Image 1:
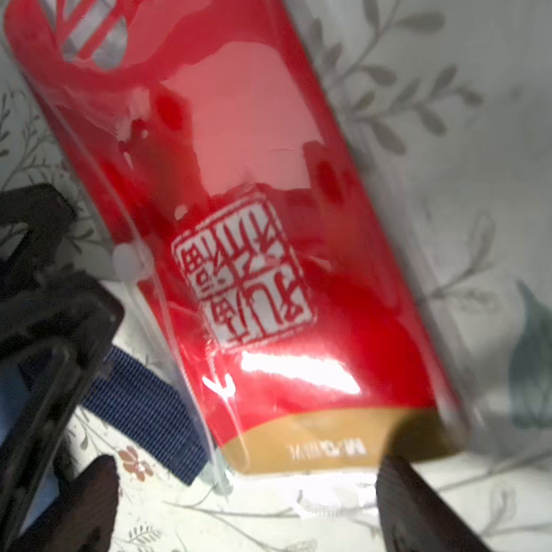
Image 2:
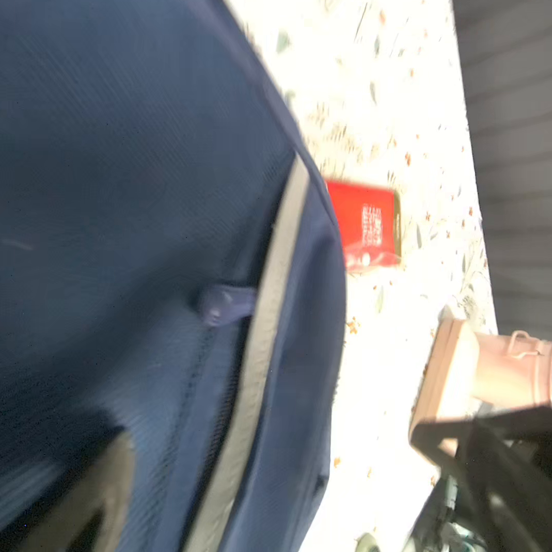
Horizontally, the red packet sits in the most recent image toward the right.
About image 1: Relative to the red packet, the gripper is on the right.
